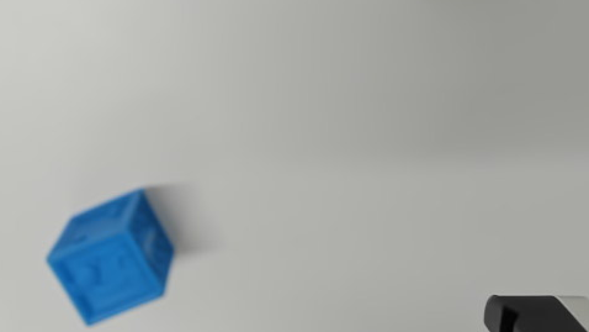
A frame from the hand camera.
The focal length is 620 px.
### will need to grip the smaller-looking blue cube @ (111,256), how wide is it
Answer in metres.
0.071

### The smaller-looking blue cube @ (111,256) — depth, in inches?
14.8

